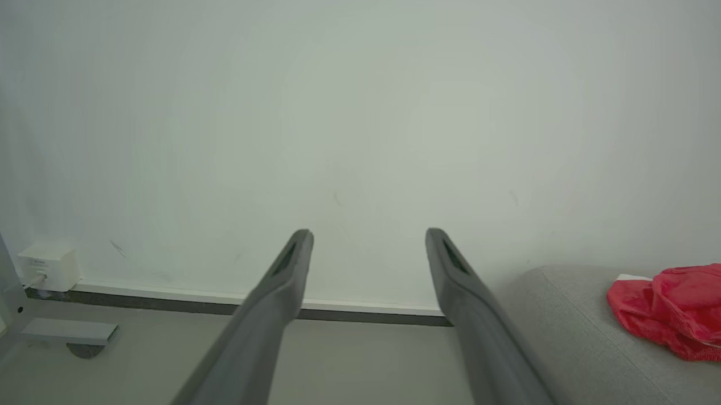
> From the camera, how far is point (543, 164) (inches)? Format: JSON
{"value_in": 25.3}
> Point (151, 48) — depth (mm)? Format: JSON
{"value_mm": 470}
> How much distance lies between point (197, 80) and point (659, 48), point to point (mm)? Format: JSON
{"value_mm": 944}
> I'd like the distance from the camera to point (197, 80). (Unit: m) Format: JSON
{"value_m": 0.498}
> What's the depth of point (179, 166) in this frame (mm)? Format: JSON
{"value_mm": 551}
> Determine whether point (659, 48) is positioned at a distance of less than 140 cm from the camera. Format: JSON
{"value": true}
